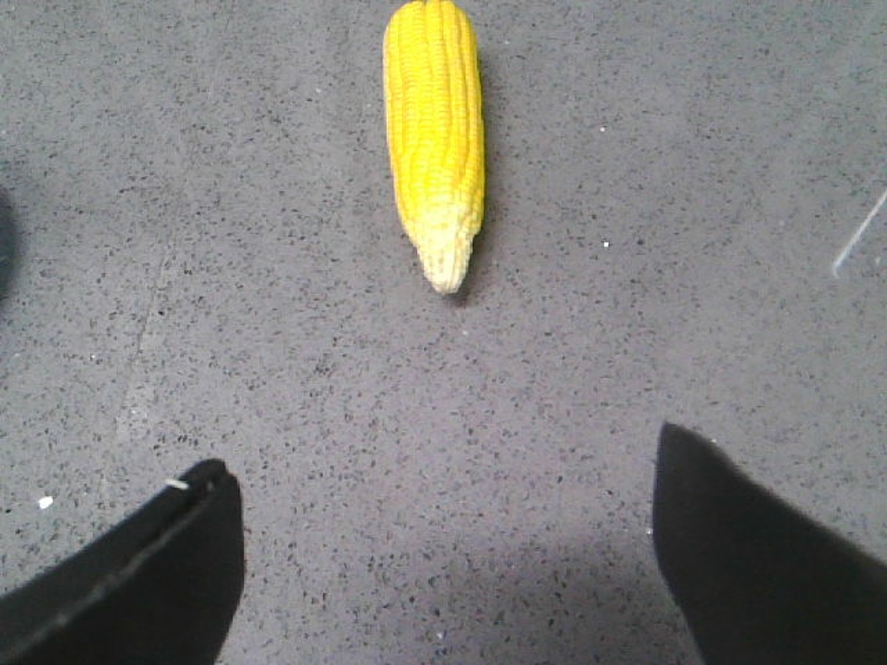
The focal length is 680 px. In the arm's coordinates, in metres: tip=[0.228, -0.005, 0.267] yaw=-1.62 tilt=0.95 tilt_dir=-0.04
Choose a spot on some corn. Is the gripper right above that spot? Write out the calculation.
Corn: pixel (433, 79)
Going straight down, the gripper lands at: (468, 649)
Gap right in the image ~ -0.007 m
Gap up in the image ~ 0.249 m
Image right, in the arm's axes = (cos(yaw), sin(yaw)) = (cos(-1.62), sin(-1.62)) = (-0.049, -0.999)
Image up, in the arm's axes = (-sin(yaw), cos(yaw)) = (0.999, -0.049)
Move = gap right * image right + gap up * image up = -0.007 * (-0.049, -0.999) + 0.249 * (0.999, -0.049) = (0.249, -0.005) m
New position = tip + move = (0.228, -0.005) + (0.249, -0.005) = (0.477, -0.010) m
Length of the move = sqrt(0.249**2 + (-0.005)**2) = 0.249 m
Lined up (within 0.02 m)? 0.249 >= 0.02, so no
